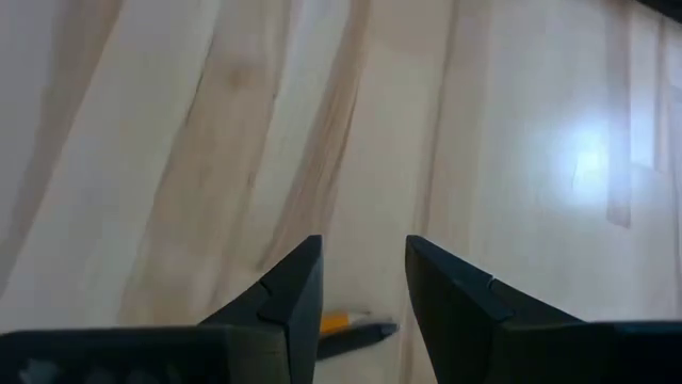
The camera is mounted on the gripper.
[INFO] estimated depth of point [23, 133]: 17 cm
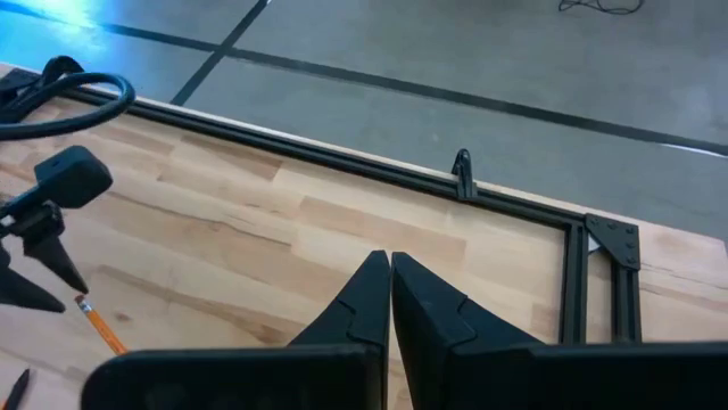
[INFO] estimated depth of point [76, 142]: 58 cm
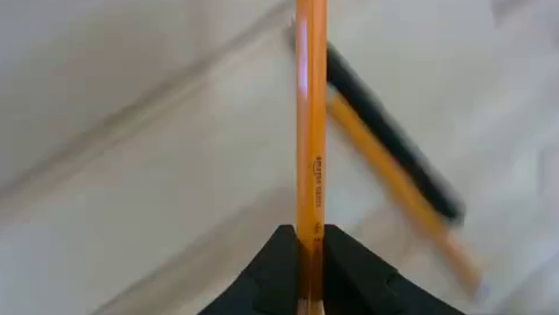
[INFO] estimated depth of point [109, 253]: 13 cm
